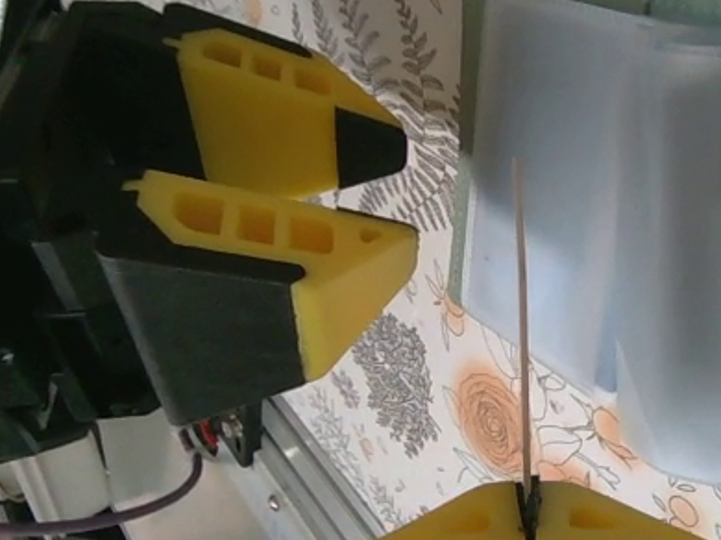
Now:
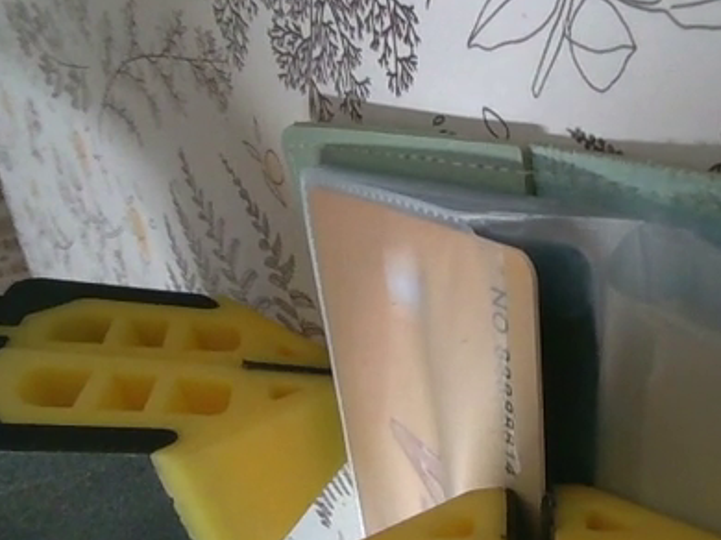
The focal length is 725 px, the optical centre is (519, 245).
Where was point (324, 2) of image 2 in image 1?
out of view
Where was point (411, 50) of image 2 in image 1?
out of view
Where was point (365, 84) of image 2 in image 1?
out of view
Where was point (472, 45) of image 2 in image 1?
out of view
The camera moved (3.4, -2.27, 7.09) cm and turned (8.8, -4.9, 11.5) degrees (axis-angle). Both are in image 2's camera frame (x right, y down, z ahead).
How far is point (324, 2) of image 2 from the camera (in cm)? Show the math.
Same point in image 1: out of view, so can't triangulate
Estimated depth ~ 11.4 cm
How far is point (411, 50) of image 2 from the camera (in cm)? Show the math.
Same point in image 1: out of view, so can't triangulate
Estimated depth ~ 10.1 cm
